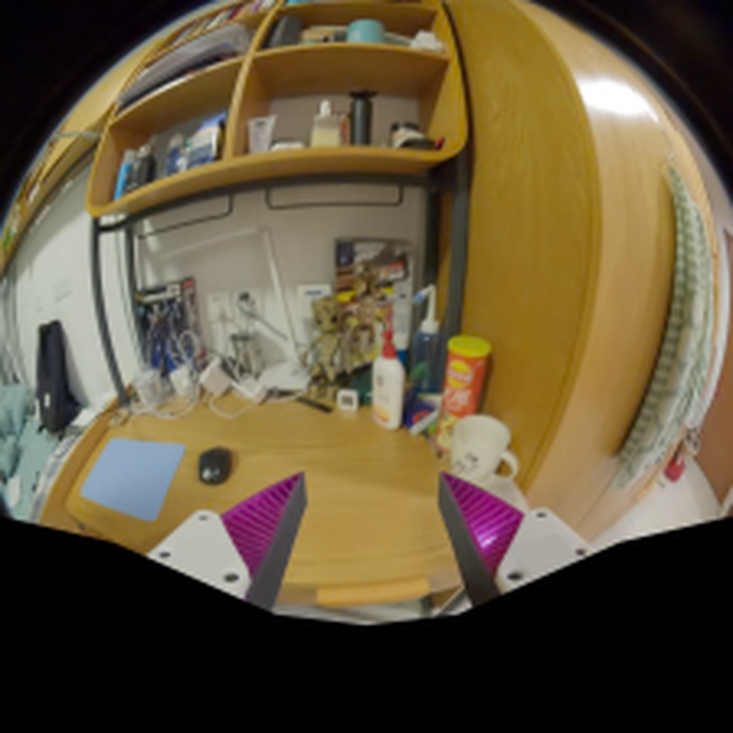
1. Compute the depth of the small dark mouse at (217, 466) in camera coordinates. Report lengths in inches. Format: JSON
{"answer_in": 17}
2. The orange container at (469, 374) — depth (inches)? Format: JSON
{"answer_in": 17}
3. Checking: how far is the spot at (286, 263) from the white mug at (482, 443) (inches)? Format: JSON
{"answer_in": 25}
